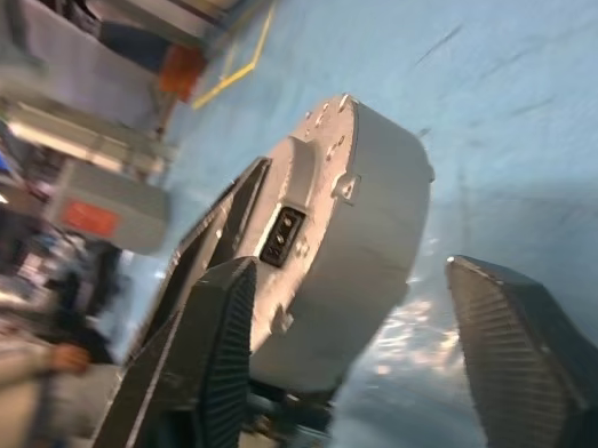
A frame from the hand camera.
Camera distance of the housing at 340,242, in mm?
86 mm.
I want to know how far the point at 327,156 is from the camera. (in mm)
104 mm.
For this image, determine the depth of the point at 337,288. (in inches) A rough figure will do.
3 in.
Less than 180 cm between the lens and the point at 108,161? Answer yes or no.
Yes.
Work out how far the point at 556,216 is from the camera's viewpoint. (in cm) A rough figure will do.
17 cm.
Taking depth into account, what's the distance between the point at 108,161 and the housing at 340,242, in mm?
895 mm.
